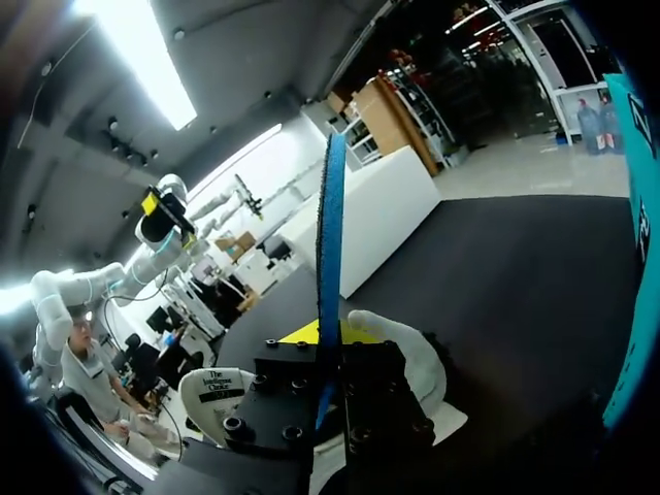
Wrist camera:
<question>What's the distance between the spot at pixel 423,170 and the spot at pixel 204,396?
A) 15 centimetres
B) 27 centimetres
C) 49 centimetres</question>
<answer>C) 49 centimetres</answer>
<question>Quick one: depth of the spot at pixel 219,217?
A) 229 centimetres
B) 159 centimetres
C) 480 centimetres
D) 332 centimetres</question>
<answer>A) 229 centimetres</answer>
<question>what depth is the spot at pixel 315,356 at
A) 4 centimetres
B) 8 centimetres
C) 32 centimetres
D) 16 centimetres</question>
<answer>B) 8 centimetres</answer>
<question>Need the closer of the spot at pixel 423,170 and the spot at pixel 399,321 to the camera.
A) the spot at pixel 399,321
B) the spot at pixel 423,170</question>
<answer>A) the spot at pixel 399,321</answer>
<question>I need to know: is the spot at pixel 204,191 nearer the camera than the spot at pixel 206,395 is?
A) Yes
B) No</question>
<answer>B) No</answer>
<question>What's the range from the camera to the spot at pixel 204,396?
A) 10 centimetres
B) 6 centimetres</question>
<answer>A) 10 centimetres</answer>
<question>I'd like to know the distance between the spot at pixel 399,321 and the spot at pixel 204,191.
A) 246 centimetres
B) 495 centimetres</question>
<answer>B) 495 centimetres</answer>
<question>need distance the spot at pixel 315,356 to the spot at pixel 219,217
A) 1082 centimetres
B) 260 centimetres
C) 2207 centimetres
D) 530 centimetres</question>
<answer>B) 260 centimetres</answer>
